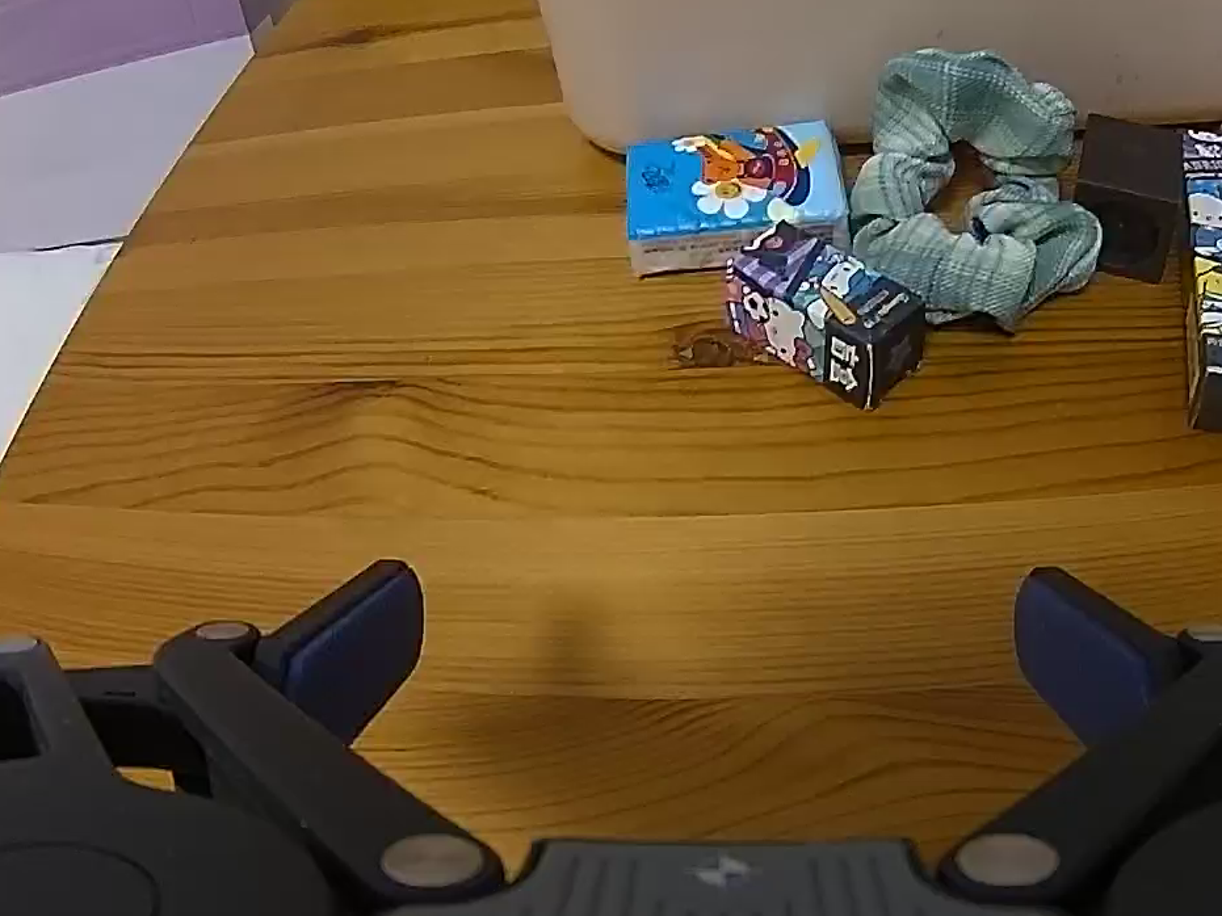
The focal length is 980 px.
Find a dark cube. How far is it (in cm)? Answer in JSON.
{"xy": [1129, 193], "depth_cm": 26.3}
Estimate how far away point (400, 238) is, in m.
0.32
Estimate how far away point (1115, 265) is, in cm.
28.1
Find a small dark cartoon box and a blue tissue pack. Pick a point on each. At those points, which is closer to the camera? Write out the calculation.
Small dark cartoon box: pixel (827, 318), depth ≈ 24.6 cm
Blue tissue pack: pixel (731, 193), depth ≈ 28.8 cm
Depths: 24.6 < 28.8
Answer: small dark cartoon box
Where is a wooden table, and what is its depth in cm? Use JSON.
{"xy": [457, 456], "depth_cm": 25.5}
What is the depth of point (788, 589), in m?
0.22
